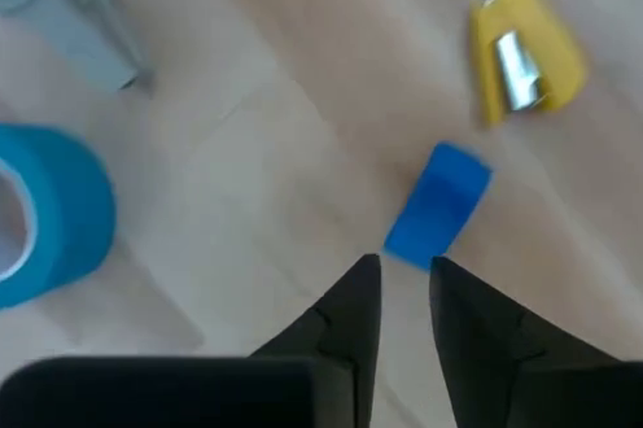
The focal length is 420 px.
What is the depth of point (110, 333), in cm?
16.4
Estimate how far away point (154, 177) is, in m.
0.153
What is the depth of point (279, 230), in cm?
15.0
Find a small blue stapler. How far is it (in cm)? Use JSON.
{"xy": [437, 204], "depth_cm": 12.5}
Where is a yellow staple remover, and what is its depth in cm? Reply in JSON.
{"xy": [525, 60], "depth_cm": 12.0}
